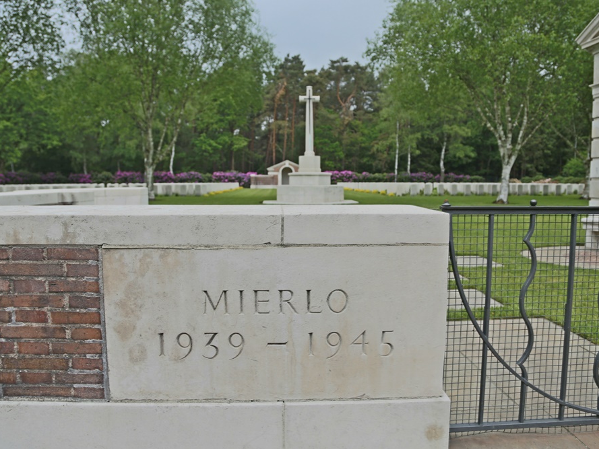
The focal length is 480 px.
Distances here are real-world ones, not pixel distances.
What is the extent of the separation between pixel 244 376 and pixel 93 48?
2275 centimetres

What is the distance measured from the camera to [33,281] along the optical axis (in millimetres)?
2377

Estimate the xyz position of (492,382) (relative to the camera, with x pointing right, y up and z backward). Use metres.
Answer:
(1.36, -1.11, -3.38)

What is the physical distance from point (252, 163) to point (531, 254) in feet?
182

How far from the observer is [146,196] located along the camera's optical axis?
9956mm

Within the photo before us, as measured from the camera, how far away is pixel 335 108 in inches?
2235

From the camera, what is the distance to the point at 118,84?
2152 cm

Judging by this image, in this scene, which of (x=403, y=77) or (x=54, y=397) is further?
(x=403, y=77)

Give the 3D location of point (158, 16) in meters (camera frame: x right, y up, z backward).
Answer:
(-5.92, 8.74, -19.94)

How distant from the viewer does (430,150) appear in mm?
47163

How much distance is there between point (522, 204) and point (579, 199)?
3997mm

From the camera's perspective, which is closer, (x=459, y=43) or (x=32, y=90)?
(x=459, y=43)

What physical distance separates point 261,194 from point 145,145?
7.43m

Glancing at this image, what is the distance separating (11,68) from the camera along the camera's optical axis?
17.8 metres

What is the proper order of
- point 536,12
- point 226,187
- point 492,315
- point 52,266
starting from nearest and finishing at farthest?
point 52,266
point 492,315
point 536,12
point 226,187

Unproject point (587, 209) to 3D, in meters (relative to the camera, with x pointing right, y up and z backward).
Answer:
(1.60, 0.09, -2.70)

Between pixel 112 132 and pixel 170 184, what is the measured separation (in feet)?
63.0

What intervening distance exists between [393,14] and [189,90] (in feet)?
36.6

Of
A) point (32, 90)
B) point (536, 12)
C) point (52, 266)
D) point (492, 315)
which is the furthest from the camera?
point (32, 90)

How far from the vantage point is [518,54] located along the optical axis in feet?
55.0

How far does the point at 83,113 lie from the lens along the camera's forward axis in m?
24.0

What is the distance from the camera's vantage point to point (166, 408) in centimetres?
246

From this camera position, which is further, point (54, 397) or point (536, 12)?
point (536, 12)
